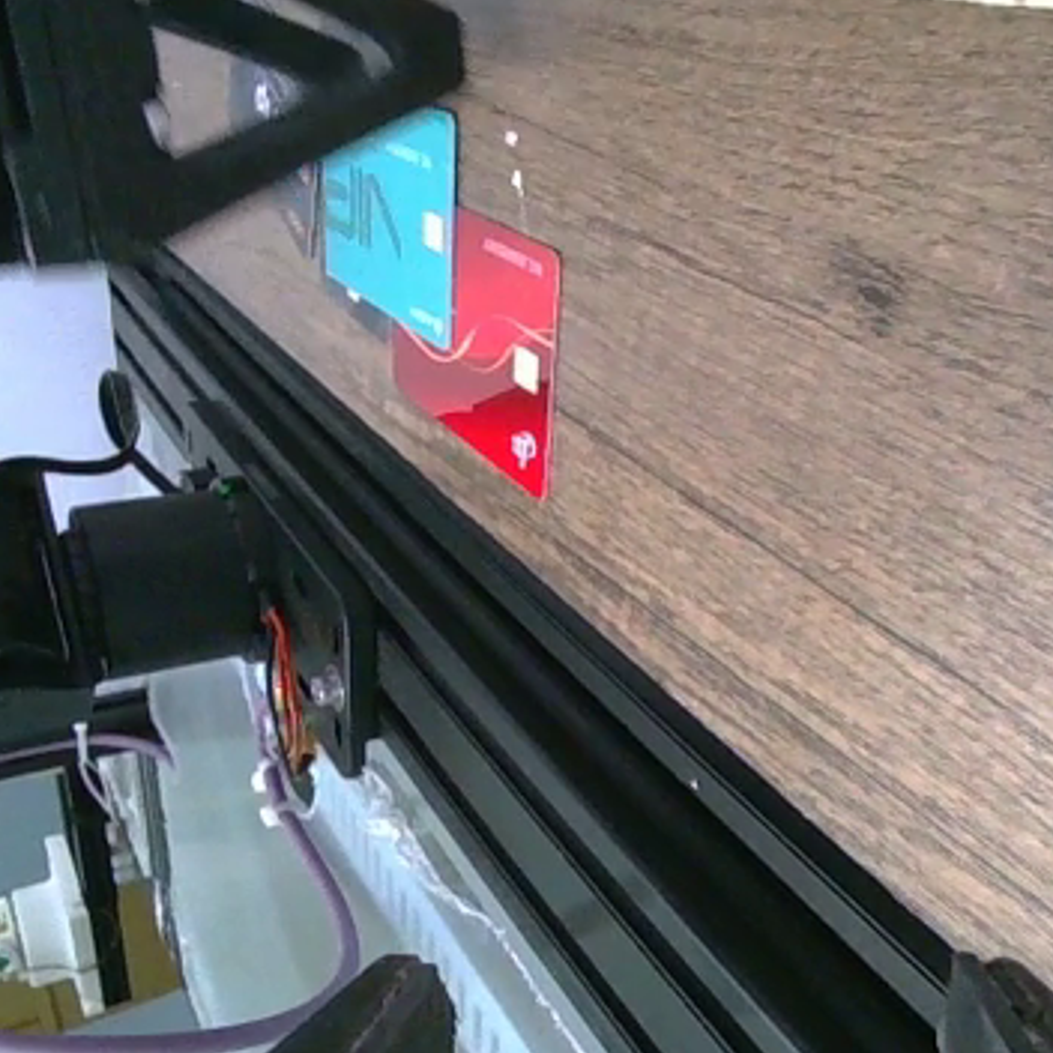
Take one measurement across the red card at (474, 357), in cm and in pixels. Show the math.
Real size ≈ 5.3 cm
Edge pixels: (470, 443), (481, 216)
Size in the image = √((481 - 470)² + (443 - 216)²) = 227 px
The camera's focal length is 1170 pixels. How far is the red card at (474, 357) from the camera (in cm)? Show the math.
Distance from the camera = focal length · real size / size in the image = 1170 · 5.3 / 227 = 27.3 cm
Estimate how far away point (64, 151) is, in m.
0.173
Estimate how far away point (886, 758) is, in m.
0.179
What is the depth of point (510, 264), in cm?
24.9
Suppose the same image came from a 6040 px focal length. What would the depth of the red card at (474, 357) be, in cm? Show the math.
Distance from the camera = focal length · real size / size in the image = 6040 · 5.3 / 227 = 141.0 cm
